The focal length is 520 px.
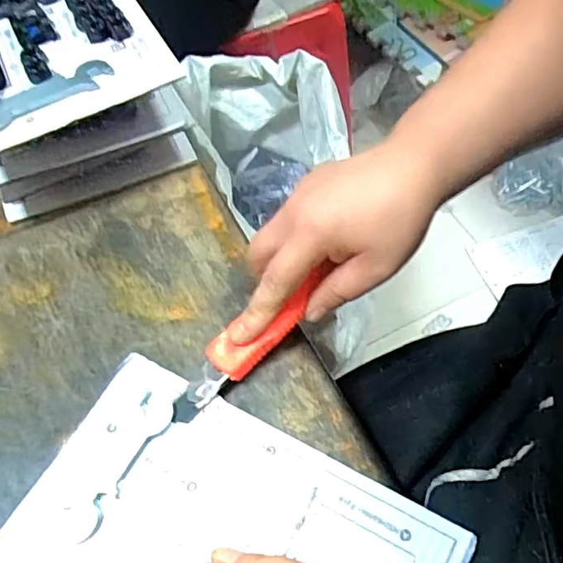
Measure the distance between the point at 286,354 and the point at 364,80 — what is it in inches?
51.03

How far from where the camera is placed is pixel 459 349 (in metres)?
0.415

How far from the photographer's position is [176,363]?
1.117ft

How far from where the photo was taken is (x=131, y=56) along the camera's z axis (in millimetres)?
391

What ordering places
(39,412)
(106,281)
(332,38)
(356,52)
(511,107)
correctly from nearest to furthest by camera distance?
1. (511,107)
2. (39,412)
3. (106,281)
4. (332,38)
5. (356,52)

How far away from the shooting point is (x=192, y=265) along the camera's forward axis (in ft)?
1.253

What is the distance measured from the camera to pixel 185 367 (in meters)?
0.338

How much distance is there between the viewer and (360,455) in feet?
1.002

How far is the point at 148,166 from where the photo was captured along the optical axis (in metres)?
0.427

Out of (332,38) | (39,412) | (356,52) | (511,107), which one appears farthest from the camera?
(356,52)

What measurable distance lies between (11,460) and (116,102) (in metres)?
0.241

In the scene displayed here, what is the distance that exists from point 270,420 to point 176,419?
5.8cm

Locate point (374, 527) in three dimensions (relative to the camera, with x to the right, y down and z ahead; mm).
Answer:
(52, 139, 276)

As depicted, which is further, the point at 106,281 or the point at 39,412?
the point at 106,281

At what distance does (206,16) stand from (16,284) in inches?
23.90

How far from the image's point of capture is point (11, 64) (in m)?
0.400

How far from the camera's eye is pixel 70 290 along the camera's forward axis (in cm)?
37.5

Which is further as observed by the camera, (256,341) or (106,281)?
(106,281)

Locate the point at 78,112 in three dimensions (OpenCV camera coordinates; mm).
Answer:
(-133, -108, 361)

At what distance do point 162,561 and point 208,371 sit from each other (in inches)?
4.45

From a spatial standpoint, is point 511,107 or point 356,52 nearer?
point 511,107

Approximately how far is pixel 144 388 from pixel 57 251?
135 millimetres

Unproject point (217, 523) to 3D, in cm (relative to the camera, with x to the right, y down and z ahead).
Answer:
(-3.7, 14.0, 28.4)
